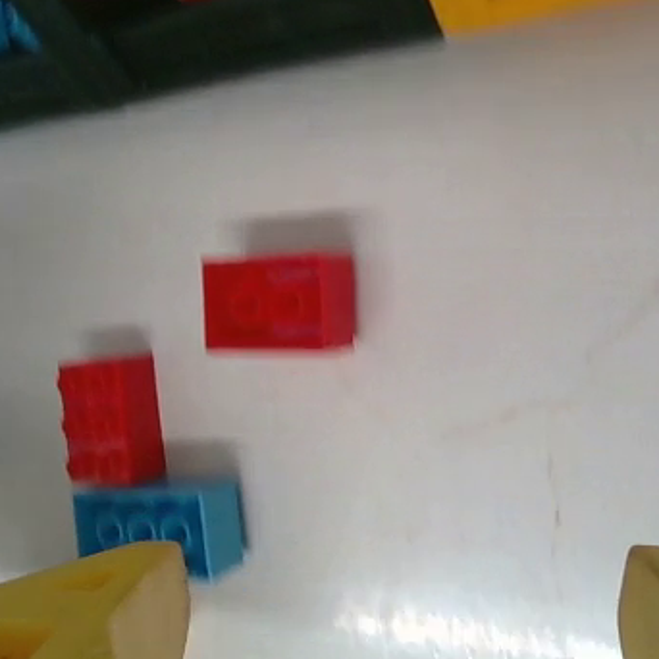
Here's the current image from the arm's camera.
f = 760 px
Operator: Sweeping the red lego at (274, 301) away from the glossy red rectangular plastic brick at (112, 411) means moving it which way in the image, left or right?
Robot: right
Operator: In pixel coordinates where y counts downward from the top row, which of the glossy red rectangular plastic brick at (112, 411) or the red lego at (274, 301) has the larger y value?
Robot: the glossy red rectangular plastic brick
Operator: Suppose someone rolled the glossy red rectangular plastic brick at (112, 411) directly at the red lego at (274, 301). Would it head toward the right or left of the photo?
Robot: right
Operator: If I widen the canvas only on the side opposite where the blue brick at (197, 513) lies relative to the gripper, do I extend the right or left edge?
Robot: right
